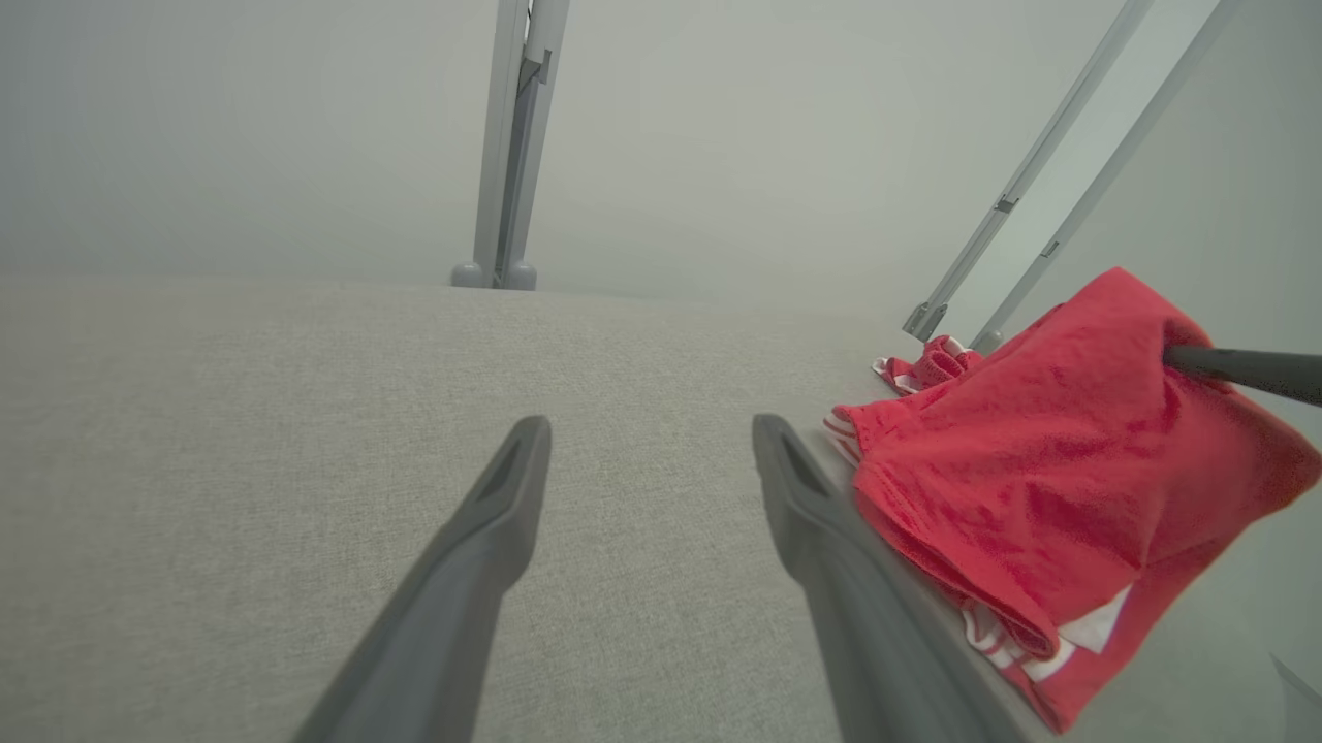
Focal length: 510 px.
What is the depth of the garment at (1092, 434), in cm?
25.8
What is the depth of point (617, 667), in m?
0.184
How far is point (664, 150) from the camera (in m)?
0.675
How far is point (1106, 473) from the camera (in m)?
0.243
